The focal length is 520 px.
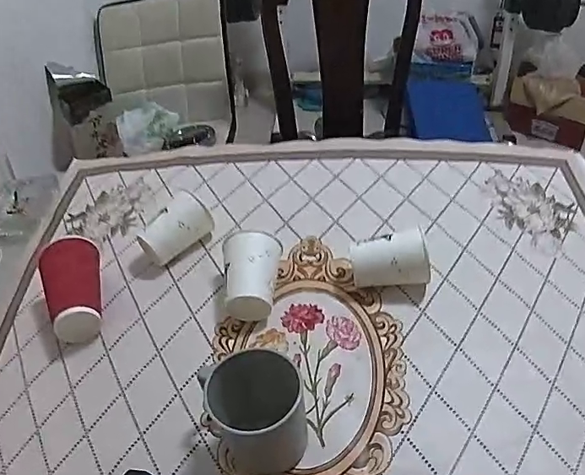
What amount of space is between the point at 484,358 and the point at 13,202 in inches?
32.04

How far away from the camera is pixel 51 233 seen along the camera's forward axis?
30.99 inches

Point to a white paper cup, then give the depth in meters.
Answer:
(176,237), 0.679 meters

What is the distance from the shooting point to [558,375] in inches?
20.22

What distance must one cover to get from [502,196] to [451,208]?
95mm

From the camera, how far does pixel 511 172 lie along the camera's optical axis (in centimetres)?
80.4

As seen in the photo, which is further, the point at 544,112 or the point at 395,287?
the point at 544,112

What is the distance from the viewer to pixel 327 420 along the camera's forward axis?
50.7 centimetres

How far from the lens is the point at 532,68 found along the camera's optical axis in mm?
2207

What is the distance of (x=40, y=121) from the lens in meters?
1.24

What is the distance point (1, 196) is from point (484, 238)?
0.83 meters

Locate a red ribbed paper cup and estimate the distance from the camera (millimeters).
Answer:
(73, 288), 596 millimeters

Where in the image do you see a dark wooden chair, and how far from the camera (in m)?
(343, 41), 1.375 m

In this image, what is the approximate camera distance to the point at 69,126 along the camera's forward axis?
50.14 inches

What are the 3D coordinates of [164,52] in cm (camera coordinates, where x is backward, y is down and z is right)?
(-153.3, -58.4, -41.2)

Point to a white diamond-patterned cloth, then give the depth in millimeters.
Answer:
[518, 429], 471 millimeters

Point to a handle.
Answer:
[208, 424]

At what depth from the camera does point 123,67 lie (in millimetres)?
1556

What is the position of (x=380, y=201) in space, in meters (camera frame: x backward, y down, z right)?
(-0.761, -0.054, 0.128)

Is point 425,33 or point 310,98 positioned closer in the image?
point 425,33

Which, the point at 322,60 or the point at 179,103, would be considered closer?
the point at 322,60

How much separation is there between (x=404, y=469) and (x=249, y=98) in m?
2.40

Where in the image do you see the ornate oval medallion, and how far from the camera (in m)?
(375, 379), 0.538 m
